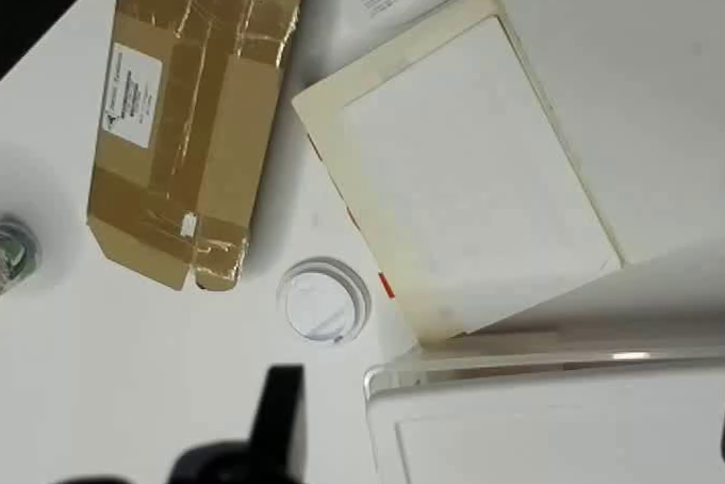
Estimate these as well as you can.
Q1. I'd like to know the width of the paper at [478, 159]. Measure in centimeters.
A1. Close to 14.7 cm.

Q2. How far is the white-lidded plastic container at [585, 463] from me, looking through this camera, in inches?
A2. It's roughly 23.2 in from the lens.

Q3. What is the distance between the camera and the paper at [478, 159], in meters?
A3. 0.608 m, roughly.

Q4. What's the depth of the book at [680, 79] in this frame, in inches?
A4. It's roughly 21.8 in from the lens.

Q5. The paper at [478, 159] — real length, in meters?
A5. That's around 0.212 m.

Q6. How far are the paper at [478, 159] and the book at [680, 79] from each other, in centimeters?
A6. I'd say 15.3 cm.

